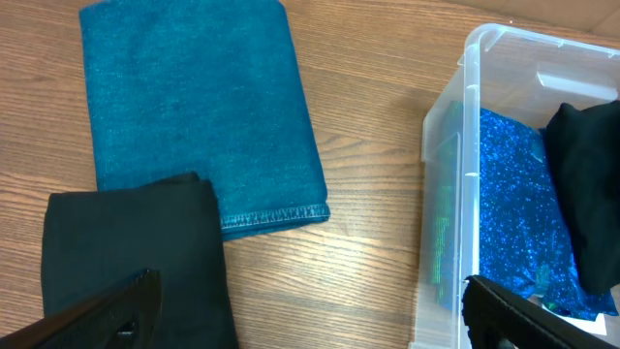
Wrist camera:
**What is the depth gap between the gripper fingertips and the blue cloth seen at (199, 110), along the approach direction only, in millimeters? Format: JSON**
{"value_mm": 251}

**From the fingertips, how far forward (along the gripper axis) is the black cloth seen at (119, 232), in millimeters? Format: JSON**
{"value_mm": 140}

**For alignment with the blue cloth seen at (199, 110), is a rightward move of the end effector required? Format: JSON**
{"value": false}

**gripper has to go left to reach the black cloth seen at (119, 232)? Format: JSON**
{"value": true}

